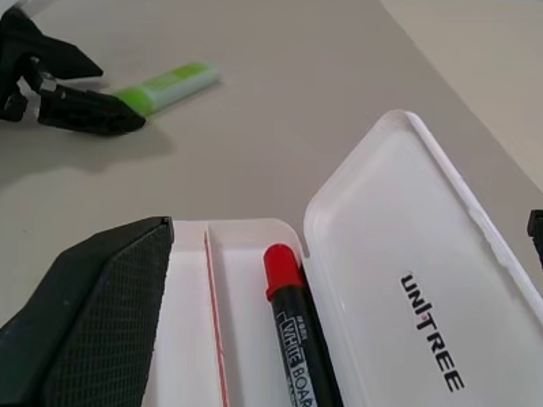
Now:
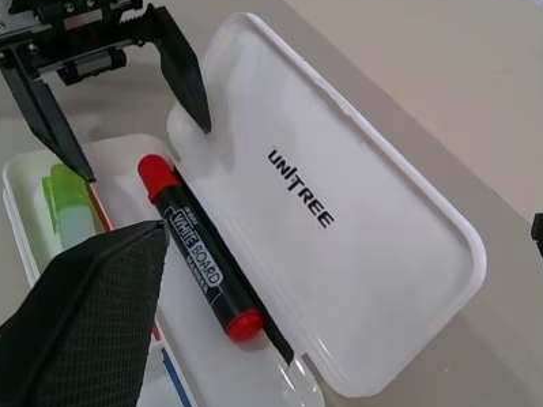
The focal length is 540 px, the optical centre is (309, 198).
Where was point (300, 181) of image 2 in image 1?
[432, 322]
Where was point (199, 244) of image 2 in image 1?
[302, 366]
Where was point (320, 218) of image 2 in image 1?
[448, 377]
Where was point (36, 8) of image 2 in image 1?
moved
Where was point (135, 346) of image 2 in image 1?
on the gripper
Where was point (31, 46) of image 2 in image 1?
moved
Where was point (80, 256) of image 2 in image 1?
on the gripper
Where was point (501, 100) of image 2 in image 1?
out of view
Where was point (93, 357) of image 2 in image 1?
on the gripper
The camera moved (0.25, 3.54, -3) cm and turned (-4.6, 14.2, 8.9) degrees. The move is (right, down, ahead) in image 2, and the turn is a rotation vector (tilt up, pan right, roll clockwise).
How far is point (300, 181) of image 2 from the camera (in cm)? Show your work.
Match in image 1: (432, 322)
Lens distortion: small
Corrected for the turn = (432, 322) rotated by (4.6, -14.2, -8.9) degrees = (309, 265)
Disparity in y = 265 - 181 = 84 px
Pixels from centre = 265 - 198 = 67 px
Depth = (focal length * move down - pixels from centre * move ahead) / disparity = (540 * 3.54 - 67 * (-3)) / 84 = (1911.6 - (-201)) / 84 = 2112.6 / 84 = 25.1 cm
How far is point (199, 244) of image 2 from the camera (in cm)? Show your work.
Match in image 1: (302, 366)
Lens distortion: small
Corrected for the turn = (302, 366) rotated by (4.6, -14.2, -8.9) degrees = (190, 333)
Disparity in y = 333 - 244 = 89 px
Pixels from centre = 333 - 198 = 135 px
Depth = (focal length * move down - pixels from centre * move ahead) / disparity = (540 * 3.54 - 135 * (-3)) / 89 = (1911.6 - (-405)) / 89 = 2316.6 / 89 = 26.0 cm
